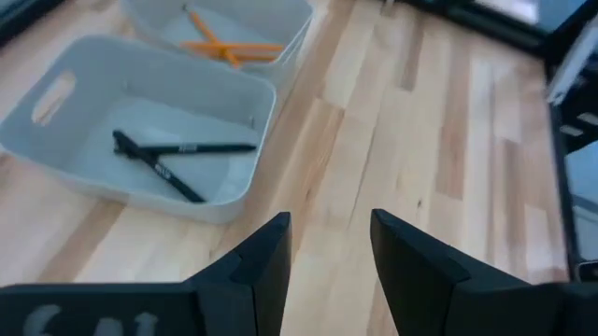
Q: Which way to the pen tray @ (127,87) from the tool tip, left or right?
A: left
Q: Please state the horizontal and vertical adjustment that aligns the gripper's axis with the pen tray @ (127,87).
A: In the end effector's frame, pointing the fingers straight at the pen tray @ (127,87) calls for a shift of 20.8 centimeters to the left and 2.9 centimeters up.
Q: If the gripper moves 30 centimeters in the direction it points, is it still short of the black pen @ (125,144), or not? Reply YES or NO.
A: NO
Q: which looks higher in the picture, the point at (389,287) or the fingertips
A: In the picture, the fingertips appear higher than the point at (389,287).
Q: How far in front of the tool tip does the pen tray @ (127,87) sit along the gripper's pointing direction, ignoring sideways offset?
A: 25.3 centimeters or so.
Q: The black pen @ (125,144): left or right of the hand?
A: Left, judging by the image.
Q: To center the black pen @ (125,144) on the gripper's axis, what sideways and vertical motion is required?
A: Move the gripper 18.9 centimeters to the left and 2.3 centimeters down.
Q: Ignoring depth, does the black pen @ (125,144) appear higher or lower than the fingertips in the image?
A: The black pen @ (125,144) is higher in the image.
